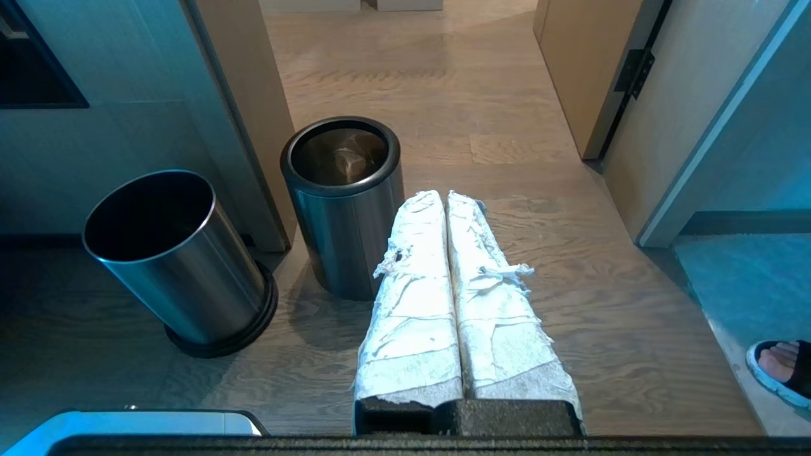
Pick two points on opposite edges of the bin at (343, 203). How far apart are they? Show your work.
True size: about 36.9 cm
Edges: (336, 117), (352, 298)
Apparent size = sqrt((352 - 336)^2 + (298 - 117)^2) = 182 px
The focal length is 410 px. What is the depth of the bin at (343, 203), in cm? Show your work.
Distance from the camera = focal length * true size / apparent size = 410 * 36.9 / 182 = 83.1 cm
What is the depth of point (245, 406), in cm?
74.6
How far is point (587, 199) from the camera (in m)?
1.044
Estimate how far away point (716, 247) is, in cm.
93.3
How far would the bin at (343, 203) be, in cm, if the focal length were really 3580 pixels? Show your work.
Distance from the camera = focal length * true size / apparent size = 3580 * 36.9 / 182 = 725.8 cm
